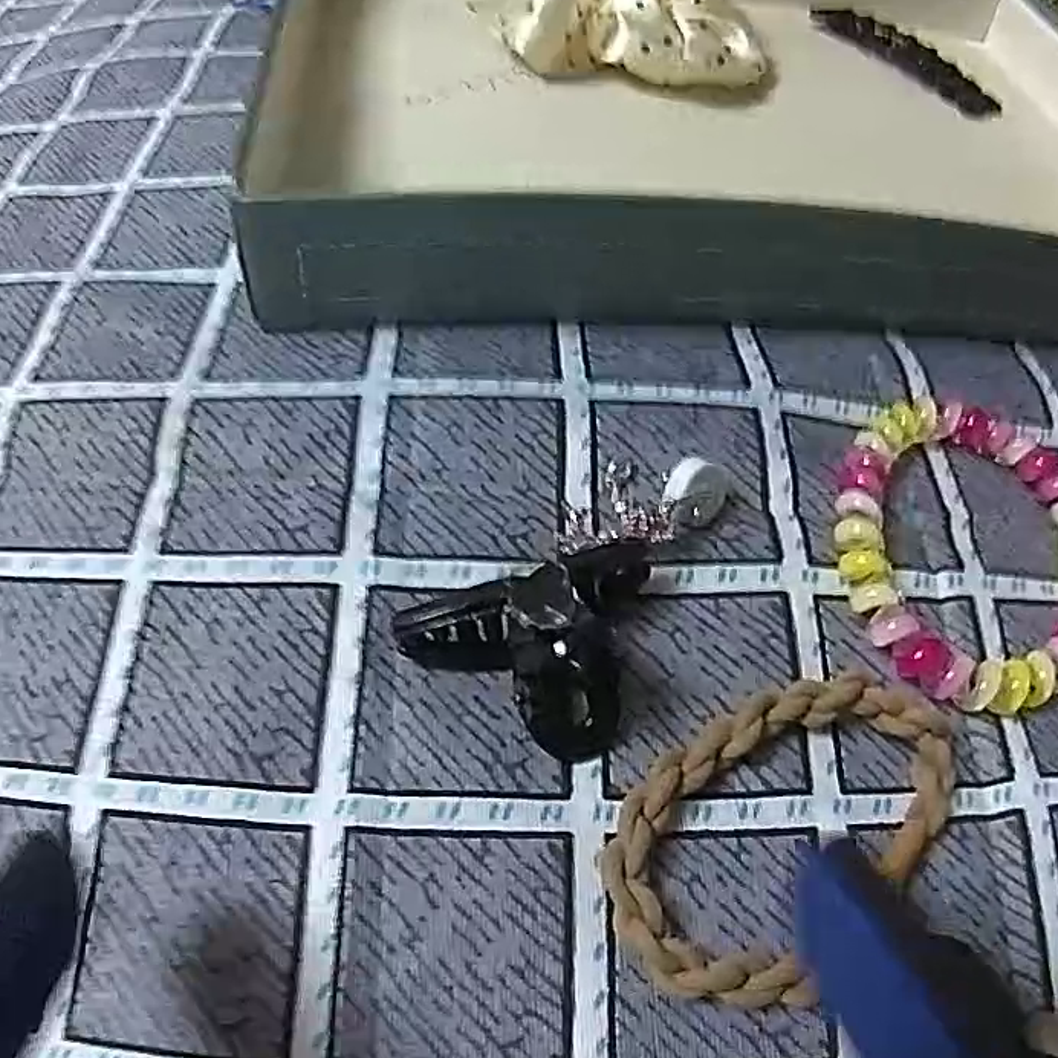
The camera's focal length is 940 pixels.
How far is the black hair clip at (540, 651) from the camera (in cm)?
14.5
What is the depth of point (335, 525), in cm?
17.0
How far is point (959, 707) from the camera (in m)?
0.15
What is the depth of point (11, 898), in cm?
9.5
